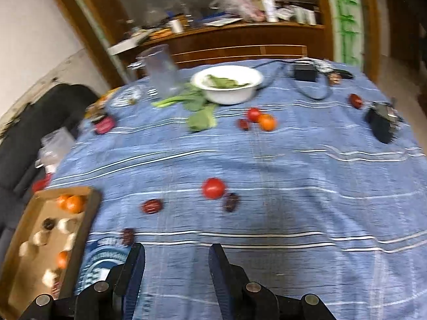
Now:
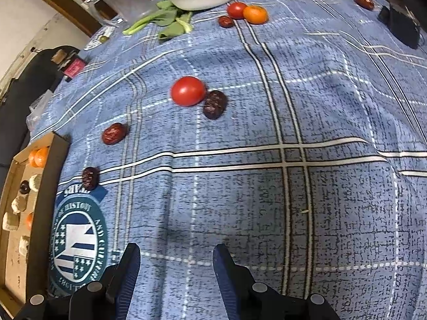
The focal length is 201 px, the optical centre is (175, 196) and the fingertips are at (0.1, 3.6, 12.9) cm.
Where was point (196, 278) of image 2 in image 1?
[211, 312]
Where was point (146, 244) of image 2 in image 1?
[179, 290]
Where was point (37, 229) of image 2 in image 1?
[70, 267]
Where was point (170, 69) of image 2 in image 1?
[200, 164]
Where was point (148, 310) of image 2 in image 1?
out of view
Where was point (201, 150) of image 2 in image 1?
[218, 233]
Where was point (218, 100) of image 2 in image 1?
[233, 199]
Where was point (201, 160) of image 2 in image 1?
[218, 240]
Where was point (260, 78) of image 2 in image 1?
[262, 185]
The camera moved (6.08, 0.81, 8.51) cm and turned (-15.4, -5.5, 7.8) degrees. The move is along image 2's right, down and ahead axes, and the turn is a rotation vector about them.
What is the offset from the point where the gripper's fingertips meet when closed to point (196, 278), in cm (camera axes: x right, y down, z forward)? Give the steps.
Same point in image 1: (211, 312)
Lens distortion: too large to triangulate
Depth ≈ 13.6 cm
Right of the camera ≈ 1.5 cm
Down from the camera ≈ 5.9 cm
From the fingertips = (right, down, depth) - fingertips = (1.5, 5.9, 13.6) - (0.1, 3.6, 12.9) = (1.4, 2.3, 0.7) cm
Is that point where the fingertips would close? no
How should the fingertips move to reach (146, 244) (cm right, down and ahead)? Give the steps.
Same point in image 1: (179, 290)
Lens distortion: small
With the camera's turn undone = (179, 290) rotated by (15.4, 5.5, -7.8) degrees = (206, 228)
Parallax in x = 206 - 146 = 60 px
Pixels from centre = 206 - 175 = 31 px
Depth = (focal length * move right - pixels from centre * move ahead) / parallax = (201 * 6.08 - 31 * 8.51) / 60 = (1222.08 - 263.81) / 60 = 958.27 / 60 = 16.0 cm
Right of the camera ≈ -2.3 cm
Down from the camera ≈ 4.0 cm
From the fingertips = (right, down, depth) - fingertips = (-2.3, 4.0, 16.0) - (0.1, 3.6, 12.9) = (-2.4, 0.4, 3.1) cm
Is that point where the fingertips would close? no
